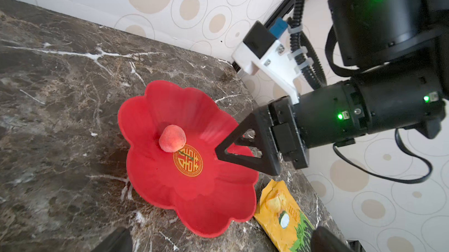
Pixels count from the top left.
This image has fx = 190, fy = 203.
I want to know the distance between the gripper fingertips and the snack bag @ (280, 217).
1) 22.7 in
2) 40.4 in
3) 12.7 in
3) 12.7 in
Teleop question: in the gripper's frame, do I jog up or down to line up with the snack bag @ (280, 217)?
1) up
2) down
2) down
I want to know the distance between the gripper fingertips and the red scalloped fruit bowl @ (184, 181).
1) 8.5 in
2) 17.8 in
1) 8.5 in
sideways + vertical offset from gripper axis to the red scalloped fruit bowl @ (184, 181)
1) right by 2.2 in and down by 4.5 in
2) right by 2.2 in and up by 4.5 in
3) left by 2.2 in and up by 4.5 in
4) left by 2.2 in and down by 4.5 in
4) left by 2.2 in and down by 4.5 in
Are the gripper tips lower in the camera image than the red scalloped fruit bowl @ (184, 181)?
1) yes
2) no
1) yes
